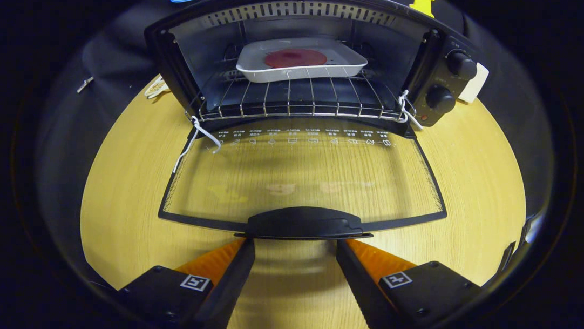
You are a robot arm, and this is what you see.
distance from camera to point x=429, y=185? Approximately 7.0 in.
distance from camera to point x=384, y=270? Approximately 3.1 in.
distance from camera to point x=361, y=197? Approximately 6.8 in.
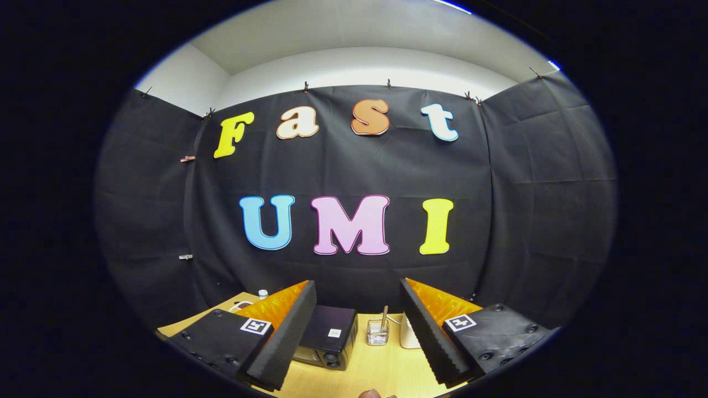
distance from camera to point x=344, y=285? Approximately 32.7 in.
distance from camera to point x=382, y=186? Approximately 33.5 in.
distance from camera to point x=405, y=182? Approximately 33.5 in.
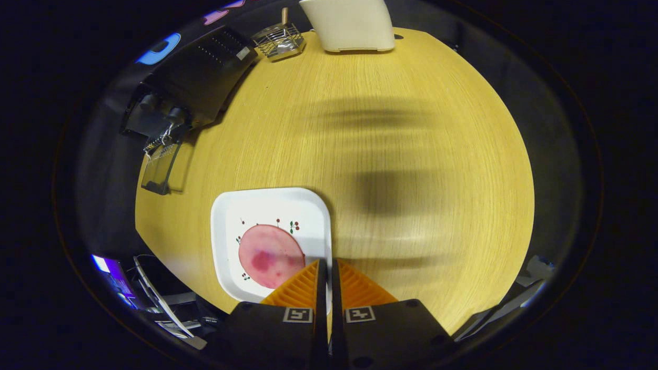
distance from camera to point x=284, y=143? Approximately 7.7 in.
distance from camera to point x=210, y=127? Approximately 10.8 in.
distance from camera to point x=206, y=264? Approximately 8.2 in.
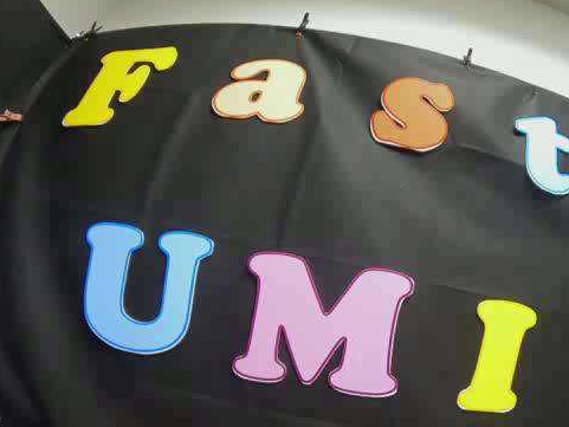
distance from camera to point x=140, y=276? Approximately 33.9 in.
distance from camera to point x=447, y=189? Approximately 34.7 in.
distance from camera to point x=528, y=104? Approximately 38.7 in.
